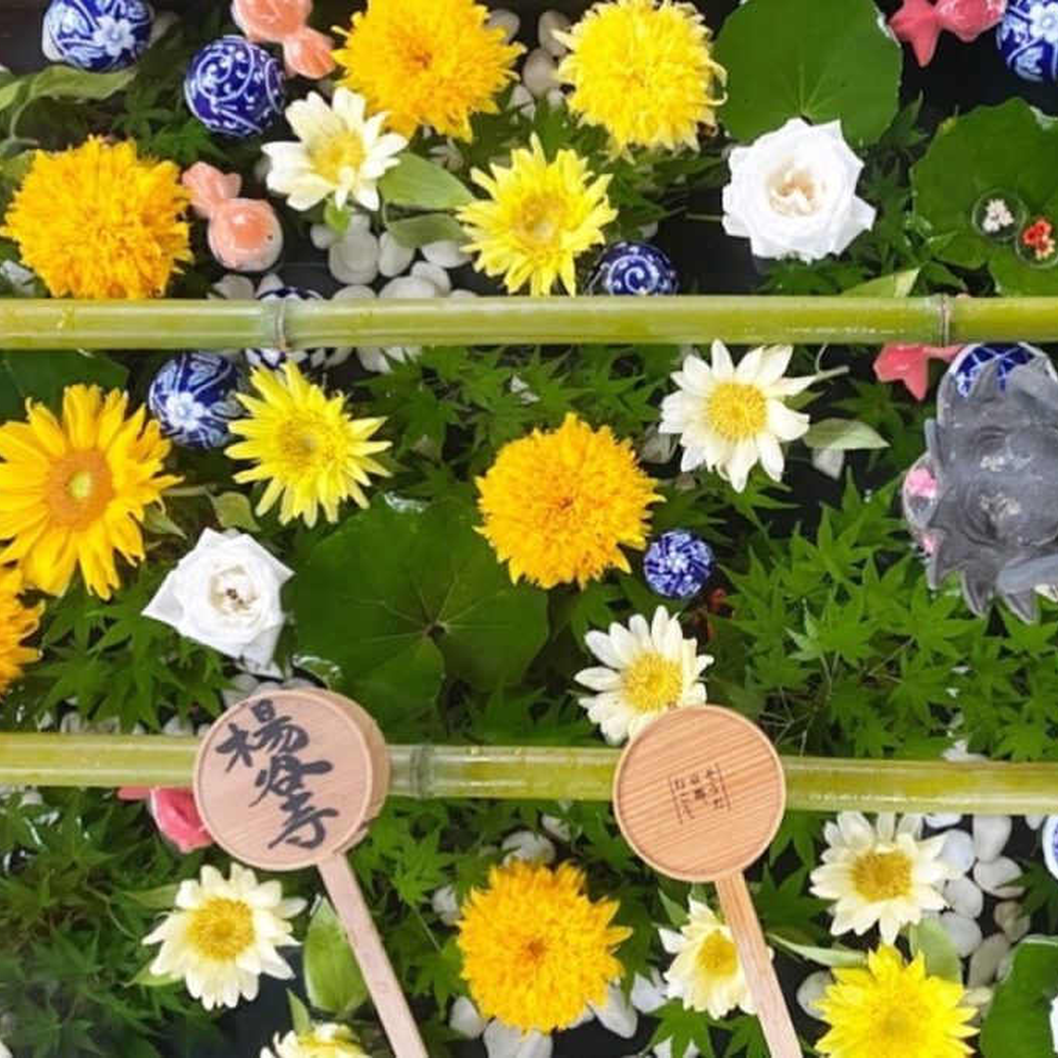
[INFO] estimated width of the blue and white ceramic ball at (x=236, y=87): 49 mm
[INFO] required jaw opening for the wooden stick handle at (x=373, y=957): 13 mm
[INFO] width (the pink glass fish figurine at (x=233, y=219)): 32 mm
[INFO] the pink glass fish figurine at (x=233, y=219) end-to-end length: 61 mm
